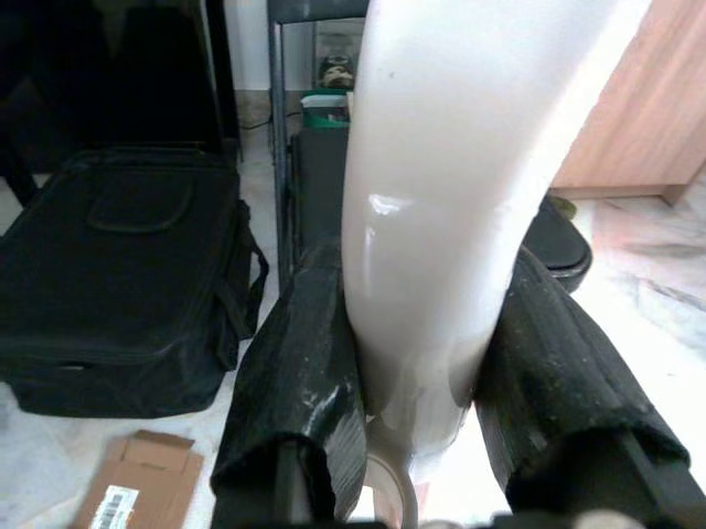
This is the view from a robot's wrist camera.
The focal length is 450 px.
The point at x=239, y=337 sits 85.1 cm from the camera.
The distance from the camera to the point at x=105, y=429 is 76.6 cm.
A string stretched from the point at x=190, y=370 to the point at x=614, y=293 would measure 94.8 cm.
In the real scene, the point at x=105, y=429 and the point at x=59, y=189 are separated by 45.1 cm, point to point.
Measured from the camera, the point at x=158, y=511 is 67.1 cm away.
